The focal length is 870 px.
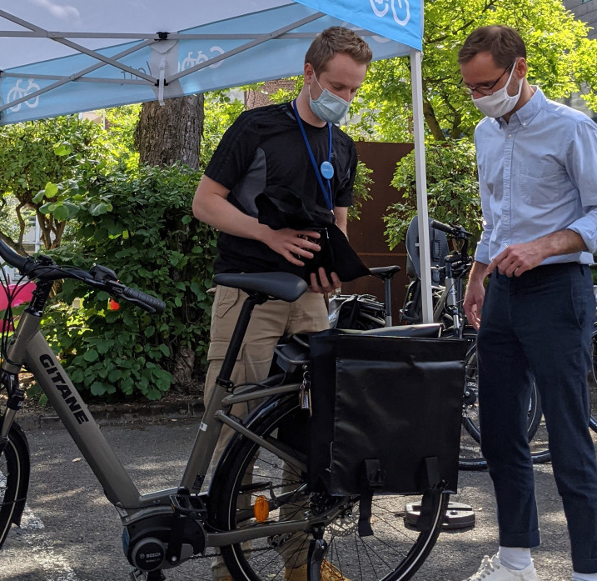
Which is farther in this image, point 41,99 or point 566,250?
point 41,99

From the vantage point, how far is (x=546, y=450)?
5.44 meters

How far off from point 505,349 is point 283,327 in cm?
82

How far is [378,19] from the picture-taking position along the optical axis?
13.8 feet

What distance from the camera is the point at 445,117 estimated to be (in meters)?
23.3

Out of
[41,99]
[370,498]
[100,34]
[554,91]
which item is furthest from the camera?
[554,91]

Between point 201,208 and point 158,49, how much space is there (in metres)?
3.35

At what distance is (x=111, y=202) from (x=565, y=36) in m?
17.9

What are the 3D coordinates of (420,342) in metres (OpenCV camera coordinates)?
(0.40, 0.17, 2.85)

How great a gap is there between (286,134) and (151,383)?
4.16m

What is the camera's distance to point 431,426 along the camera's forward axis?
2884 millimetres

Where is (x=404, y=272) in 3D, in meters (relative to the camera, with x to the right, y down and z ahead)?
(1.26, -0.22, 10.38)

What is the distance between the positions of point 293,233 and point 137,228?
4.07 m

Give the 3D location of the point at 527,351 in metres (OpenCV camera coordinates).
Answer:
(0.79, 0.21, 3.04)

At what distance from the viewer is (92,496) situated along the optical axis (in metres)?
4.64

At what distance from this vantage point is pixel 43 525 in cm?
416

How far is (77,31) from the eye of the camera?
6.03 meters

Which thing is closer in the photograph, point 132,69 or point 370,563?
point 370,563

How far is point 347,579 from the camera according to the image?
125 inches

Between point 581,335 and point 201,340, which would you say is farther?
point 201,340

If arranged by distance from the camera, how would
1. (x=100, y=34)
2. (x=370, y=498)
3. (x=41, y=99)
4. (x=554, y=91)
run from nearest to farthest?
1. (x=370, y=498)
2. (x=100, y=34)
3. (x=41, y=99)
4. (x=554, y=91)

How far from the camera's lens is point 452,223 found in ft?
28.5

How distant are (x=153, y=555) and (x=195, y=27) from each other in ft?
13.3
